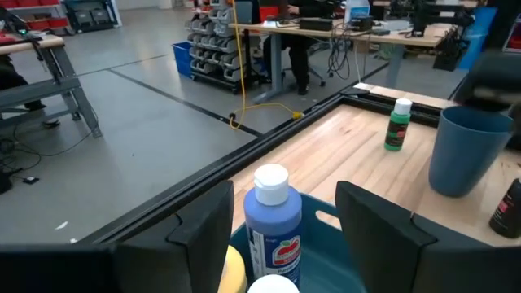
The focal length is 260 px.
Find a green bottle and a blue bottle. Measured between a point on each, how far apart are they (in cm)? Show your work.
Green bottle: pixel (398, 125), depth ~ 48.6 cm
Blue bottle: pixel (273, 220), depth ~ 20.4 cm
Difference in the image plane ~ 26.2 cm
Depth difference = 48.6 - 20.4 = 28.2 cm
Distance = sqrt(difference in the image plane**2 + depth difference**2) = sqrt(26.2**2 + 28.2**2) = 38.5 cm
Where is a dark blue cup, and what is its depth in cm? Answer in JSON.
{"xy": [468, 150], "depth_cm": 34.8}
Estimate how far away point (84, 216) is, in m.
1.56
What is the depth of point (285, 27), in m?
2.22
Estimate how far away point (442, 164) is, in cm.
38.6
